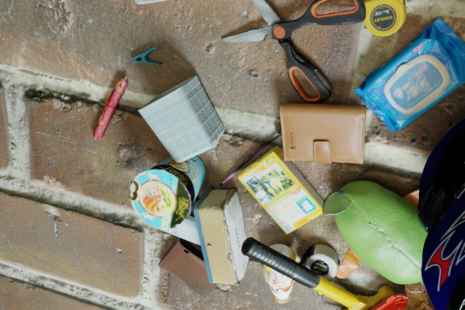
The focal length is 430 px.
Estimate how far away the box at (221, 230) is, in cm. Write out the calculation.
Opposite edges: (213, 188), (231, 284)
Real span parallel to the image plane ≈ 18.0 cm
Span in the image = sqrt((231 - 213)^2 + (284 - 188)^2) = 98 px
Distance = focal length * real span / span in the image = 430 * 18.0 / 98 = 79.0 cm
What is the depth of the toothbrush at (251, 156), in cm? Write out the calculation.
Opposite edges: (280, 125), (220, 186)
Real span parallel to the image plane ≈ 15.1 cm
Span in the image = sqrt((280 - 220)^2 + (186 - 125)^2) = 86 px
Distance = focal length * real span / span in the image = 430 * 15.1 / 86 = 75.5 cm
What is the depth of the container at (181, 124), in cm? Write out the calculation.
Opposite edges: (166, 90), (201, 153)
Real span parallel to the image plane ≈ 12.0 cm
Span in the image = sqrt((201 - 166)^2 + (153 - 90)^2) = 72 px
Distance = focal length * real span / span in the image = 430 * 12.0 / 72 = 71.7 cm
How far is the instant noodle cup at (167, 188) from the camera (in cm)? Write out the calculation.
Opposite edges: (129, 186), (201, 186)
Real span parallel to the image plane ≈ 12.6 cm
Span in the image = 201 - 129 = 72 px
Distance = focal length * real span / span in the image = 430 * 12.6 / 72 = 75.2 cm
